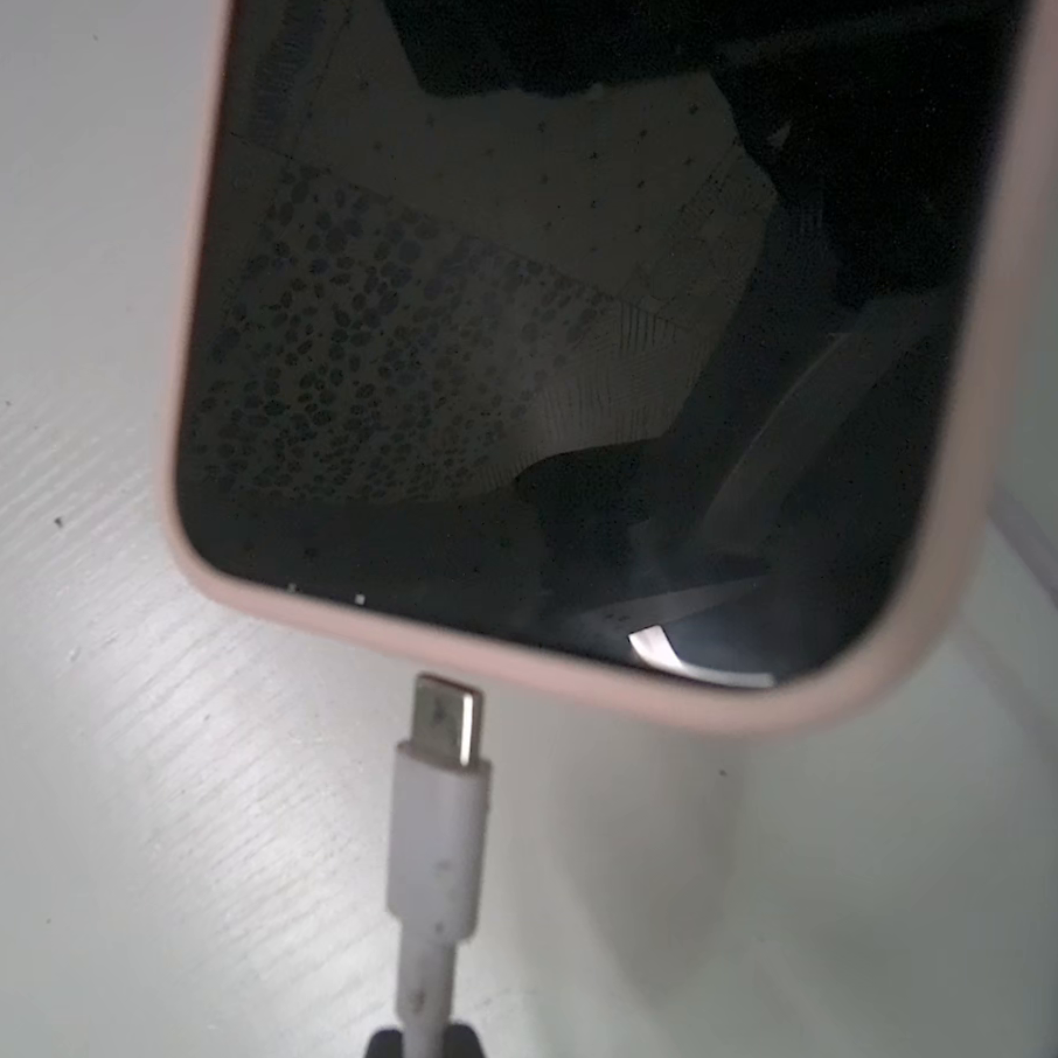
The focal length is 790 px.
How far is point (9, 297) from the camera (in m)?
0.16
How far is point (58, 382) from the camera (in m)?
0.16
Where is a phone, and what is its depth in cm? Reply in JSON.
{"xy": [624, 206], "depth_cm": 6.9}
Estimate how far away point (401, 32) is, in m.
0.08
